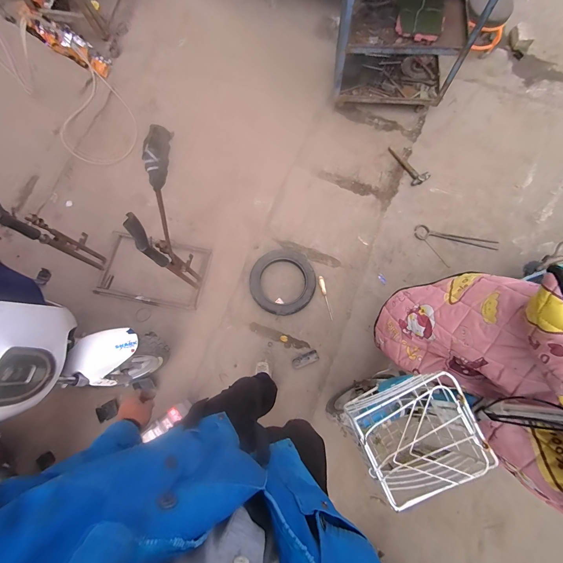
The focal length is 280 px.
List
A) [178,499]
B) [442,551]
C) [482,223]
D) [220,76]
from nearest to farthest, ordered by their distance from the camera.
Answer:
[178,499], [442,551], [482,223], [220,76]

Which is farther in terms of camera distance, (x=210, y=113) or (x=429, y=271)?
(x=210, y=113)

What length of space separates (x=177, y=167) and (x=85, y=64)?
3.266 ft

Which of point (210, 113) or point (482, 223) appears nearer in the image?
point (482, 223)

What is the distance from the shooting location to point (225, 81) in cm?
203.5

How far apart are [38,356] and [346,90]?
2.083 meters

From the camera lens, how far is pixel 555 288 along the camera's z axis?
490 mm

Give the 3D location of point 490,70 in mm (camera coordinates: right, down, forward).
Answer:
(1469, -1486, 1979)

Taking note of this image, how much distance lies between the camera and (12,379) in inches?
32.53

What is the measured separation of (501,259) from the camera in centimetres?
161.2

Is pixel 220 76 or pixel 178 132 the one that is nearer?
pixel 178 132

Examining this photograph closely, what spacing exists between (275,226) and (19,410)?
1.363 metres

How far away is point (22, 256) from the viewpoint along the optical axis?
5.280ft

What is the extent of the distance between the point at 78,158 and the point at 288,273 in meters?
1.471

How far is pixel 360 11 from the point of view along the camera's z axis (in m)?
1.613

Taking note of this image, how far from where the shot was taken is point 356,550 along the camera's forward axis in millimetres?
289

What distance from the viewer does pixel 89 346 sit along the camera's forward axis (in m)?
1.097

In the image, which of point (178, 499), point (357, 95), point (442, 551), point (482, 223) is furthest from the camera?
point (357, 95)

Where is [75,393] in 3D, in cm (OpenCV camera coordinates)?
(-103.4, 56.5, 141.0)

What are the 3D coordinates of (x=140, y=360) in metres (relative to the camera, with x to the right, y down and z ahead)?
(-0.704, 0.395, 1.401)

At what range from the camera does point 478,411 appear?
78.5cm

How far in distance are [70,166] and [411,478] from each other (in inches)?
91.10

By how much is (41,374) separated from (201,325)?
0.726 meters
